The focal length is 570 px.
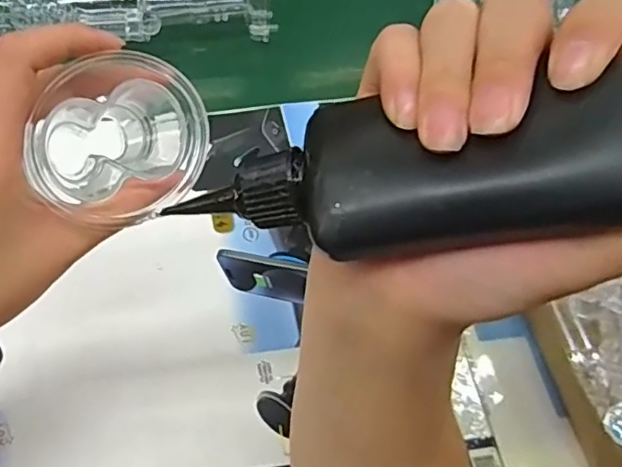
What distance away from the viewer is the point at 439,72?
0.179m

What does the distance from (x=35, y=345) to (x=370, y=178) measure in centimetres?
33.0

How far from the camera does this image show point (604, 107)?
17.1 cm

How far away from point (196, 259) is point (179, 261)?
0.56 inches

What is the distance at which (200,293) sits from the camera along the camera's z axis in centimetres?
44.9

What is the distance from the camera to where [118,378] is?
1.337 ft

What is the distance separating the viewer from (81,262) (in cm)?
42.6

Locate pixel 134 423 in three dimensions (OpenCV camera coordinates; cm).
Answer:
(-12.9, 13.4, 39.9)

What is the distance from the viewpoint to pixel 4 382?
38.8cm

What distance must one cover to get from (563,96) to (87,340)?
13.92 inches

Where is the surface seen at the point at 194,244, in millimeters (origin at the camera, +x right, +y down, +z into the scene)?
(-100, 9, 463)

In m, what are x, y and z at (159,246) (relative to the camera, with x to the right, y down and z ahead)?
(-0.127, 0.010, 0.453)

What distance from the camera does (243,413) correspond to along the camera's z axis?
422 millimetres

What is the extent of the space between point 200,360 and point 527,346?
0.797ft

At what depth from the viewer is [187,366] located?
1.399ft

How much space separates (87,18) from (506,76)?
1.406 ft

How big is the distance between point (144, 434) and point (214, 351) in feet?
0.251

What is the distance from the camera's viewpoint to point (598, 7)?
0.175 metres
